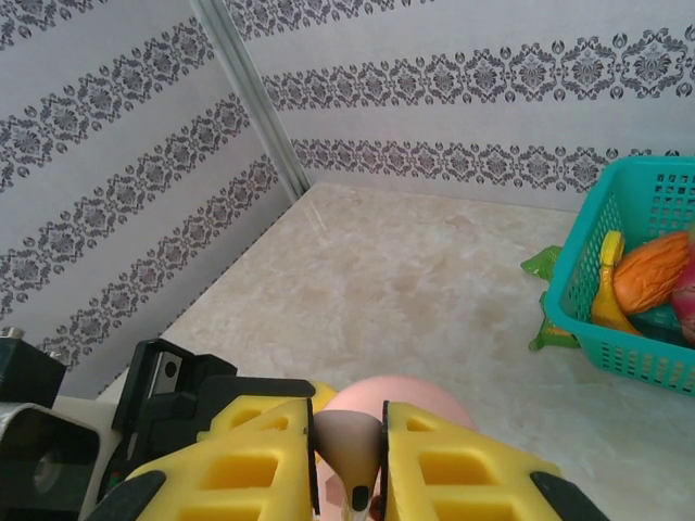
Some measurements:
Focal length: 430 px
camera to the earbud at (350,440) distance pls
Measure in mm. about 80 millimetres
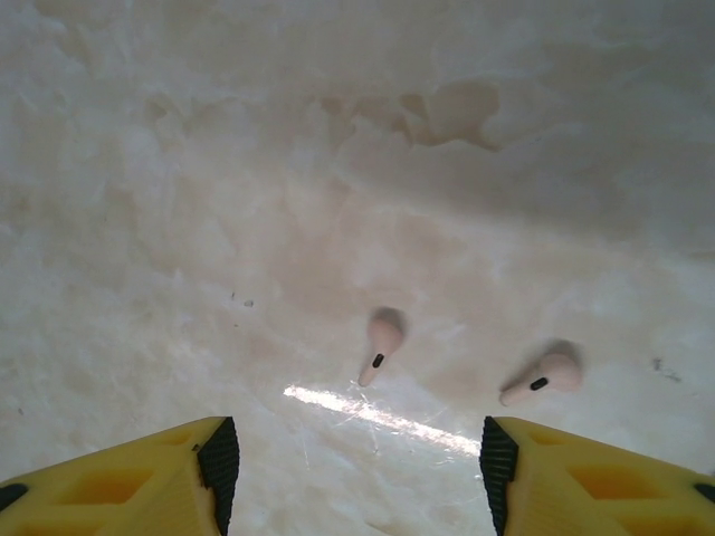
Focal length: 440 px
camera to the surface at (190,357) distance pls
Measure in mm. about 234 millimetres
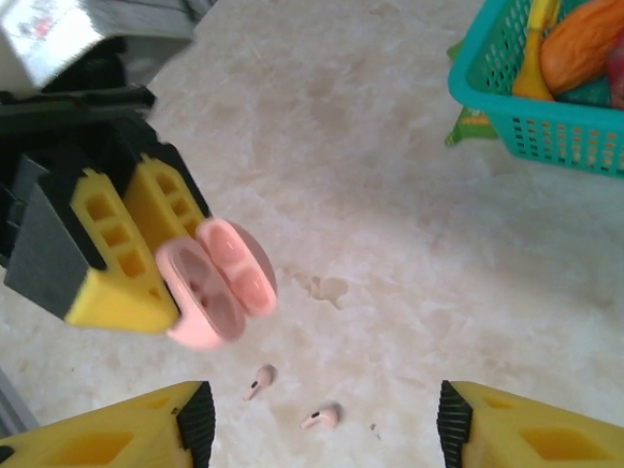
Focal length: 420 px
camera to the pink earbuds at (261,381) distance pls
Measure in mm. about 371 millimetres
